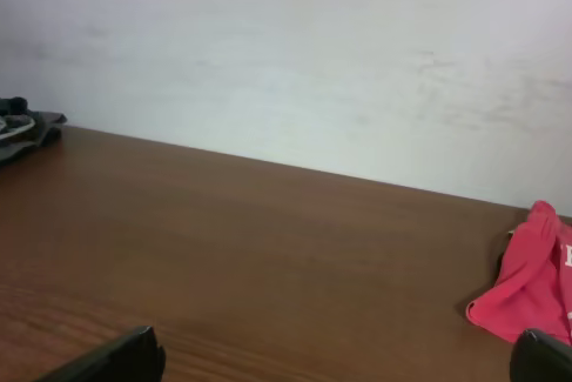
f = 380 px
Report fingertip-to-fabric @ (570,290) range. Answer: ~35.4 centimetres
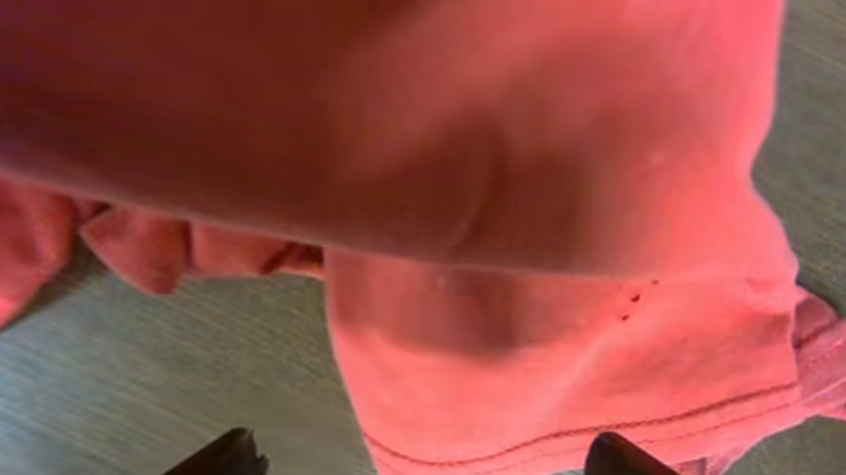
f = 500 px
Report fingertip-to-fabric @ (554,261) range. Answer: ~8.1 centimetres
